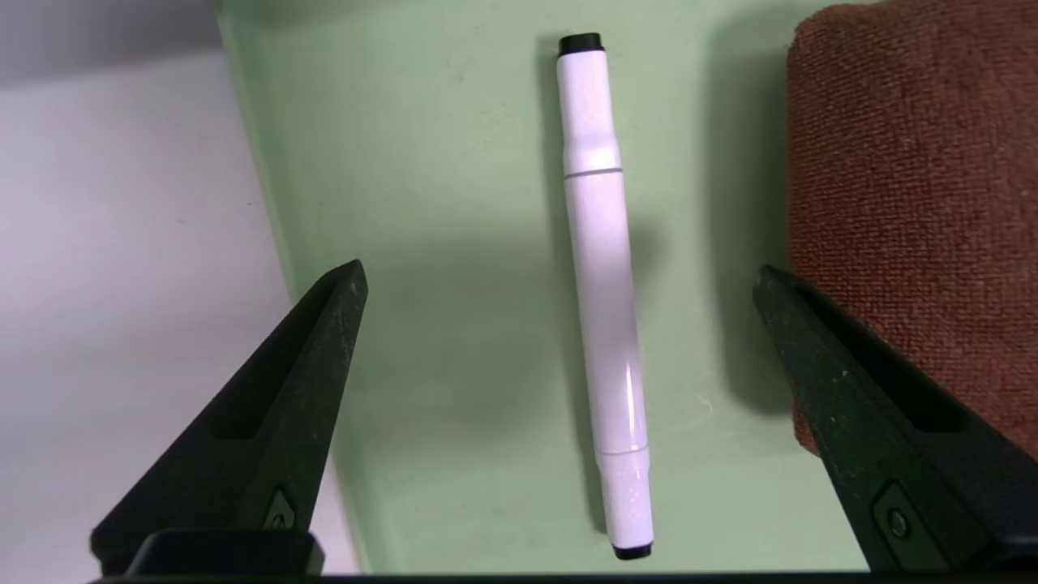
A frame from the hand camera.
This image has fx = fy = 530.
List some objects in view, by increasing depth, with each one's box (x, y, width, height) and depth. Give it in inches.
1. brown cloth: [787, 0, 251, 457]; 4.5 in
2. white marker pen: [557, 33, 96, 527]; 5.7 in
3. green tray: [219, 0, 646, 573]; 6.1 in

